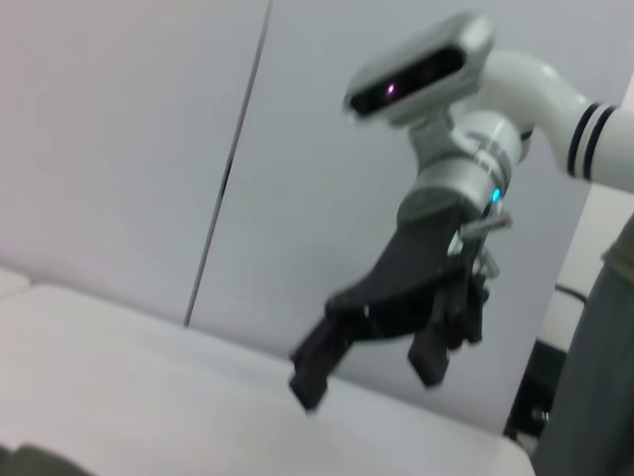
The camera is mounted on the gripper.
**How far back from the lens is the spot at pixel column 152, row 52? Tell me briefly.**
The depth is 0.783 metres.

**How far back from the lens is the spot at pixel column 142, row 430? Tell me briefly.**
Looks like 0.575 metres.

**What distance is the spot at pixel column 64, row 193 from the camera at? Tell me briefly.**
Looks like 0.824 metres.

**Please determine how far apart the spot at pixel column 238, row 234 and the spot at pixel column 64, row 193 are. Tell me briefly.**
~0.212 metres

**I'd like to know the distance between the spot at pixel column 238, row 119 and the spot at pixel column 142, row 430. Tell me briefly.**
It's about 0.363 metres.

